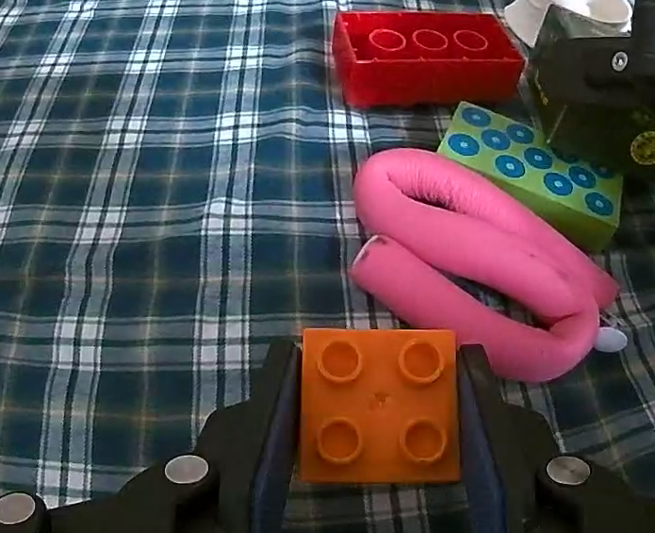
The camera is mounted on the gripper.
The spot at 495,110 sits 20.5 centimetres from the camera.
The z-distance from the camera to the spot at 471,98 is 19.9 centimetres.
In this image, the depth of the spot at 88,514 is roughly 7.4 centimetres.
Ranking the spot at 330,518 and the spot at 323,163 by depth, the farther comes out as the spot at 323,163.
